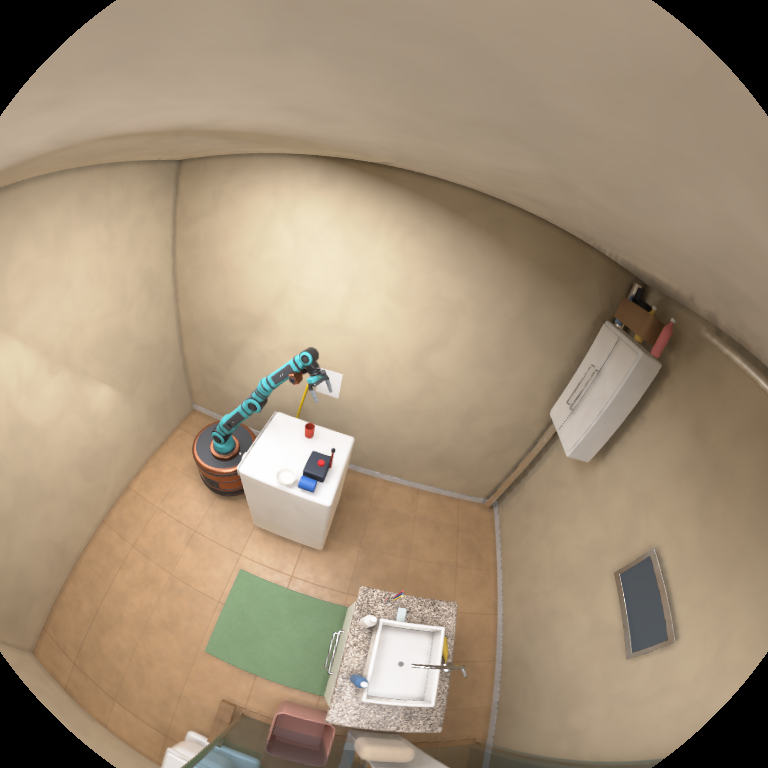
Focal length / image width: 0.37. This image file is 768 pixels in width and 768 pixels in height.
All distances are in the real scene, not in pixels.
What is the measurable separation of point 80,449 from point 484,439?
332.4cm

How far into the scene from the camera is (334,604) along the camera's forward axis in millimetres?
1649

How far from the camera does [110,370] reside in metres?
1.445

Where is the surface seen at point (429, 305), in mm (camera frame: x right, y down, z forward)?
(289, -499, 1732)

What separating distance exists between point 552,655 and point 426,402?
2.140m

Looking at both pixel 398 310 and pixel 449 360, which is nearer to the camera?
pixel 398 310

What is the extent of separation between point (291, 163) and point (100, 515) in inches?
125.19

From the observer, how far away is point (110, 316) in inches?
51.98

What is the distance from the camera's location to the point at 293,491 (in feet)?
4.985

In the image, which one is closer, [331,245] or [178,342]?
[331,245]

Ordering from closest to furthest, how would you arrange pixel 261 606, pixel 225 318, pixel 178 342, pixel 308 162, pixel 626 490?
pixel 626 490 < pixel 308 162 < pixel 261 606 < pixel 225 318 < pixel 178 342

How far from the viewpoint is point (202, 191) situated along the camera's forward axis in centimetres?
144.9

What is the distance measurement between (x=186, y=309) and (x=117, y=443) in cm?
136.1

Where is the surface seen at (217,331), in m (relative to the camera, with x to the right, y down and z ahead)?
(-1.444, -0.455, 2.128)

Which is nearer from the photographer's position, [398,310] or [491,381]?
[398,310]

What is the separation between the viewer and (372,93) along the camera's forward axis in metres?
0.349

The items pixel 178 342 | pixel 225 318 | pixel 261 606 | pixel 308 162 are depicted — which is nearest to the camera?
pixel 308 162

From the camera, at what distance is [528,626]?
134.7 cm

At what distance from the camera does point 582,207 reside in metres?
0.649

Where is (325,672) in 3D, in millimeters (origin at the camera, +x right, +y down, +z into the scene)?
(-404, 1991, 1185)

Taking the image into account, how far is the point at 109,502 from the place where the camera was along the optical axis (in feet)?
4.948

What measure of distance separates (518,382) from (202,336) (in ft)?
8.836

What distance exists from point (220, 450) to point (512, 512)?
2.670 meters
